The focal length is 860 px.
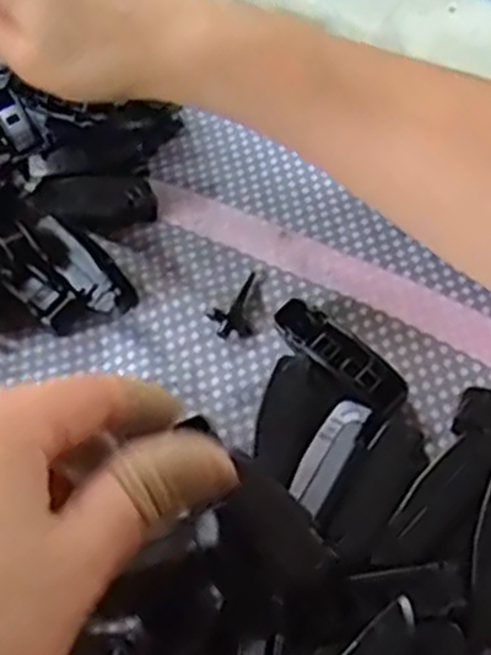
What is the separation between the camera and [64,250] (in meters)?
0.342

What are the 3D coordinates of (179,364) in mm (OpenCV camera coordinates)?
(-25, 13, 334)

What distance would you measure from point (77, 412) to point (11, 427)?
22mm

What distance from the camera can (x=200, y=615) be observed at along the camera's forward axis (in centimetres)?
27.4

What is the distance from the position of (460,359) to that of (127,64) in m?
0.166

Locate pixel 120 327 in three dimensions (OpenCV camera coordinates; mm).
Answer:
(-48, -1, 344)

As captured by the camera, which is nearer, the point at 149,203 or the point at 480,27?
the point at 149,203

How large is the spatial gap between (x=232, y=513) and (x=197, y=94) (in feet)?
0.497

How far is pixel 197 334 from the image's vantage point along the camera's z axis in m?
0.339

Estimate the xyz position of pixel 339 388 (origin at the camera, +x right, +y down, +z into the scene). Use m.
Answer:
(0.033, 0.021, 0.303)

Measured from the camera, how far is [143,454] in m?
0.237

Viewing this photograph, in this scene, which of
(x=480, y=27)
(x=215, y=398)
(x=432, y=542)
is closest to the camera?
(x=432, y=542)

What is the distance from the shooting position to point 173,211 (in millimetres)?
368

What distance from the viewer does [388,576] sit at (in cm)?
27.7

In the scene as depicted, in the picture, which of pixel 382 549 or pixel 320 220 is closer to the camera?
pixel 382 549

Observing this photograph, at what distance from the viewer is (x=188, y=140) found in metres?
0.387

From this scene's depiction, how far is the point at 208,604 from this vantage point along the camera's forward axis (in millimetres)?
275

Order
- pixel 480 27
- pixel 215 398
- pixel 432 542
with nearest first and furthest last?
pixel 432 542 → pixel 215 398 → pixel 480 27

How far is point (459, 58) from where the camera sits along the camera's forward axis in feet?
1.284

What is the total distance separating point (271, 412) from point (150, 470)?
0.256 feet

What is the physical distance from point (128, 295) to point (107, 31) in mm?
103

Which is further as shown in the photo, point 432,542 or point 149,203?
point 149,203

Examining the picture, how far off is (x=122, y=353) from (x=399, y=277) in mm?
112
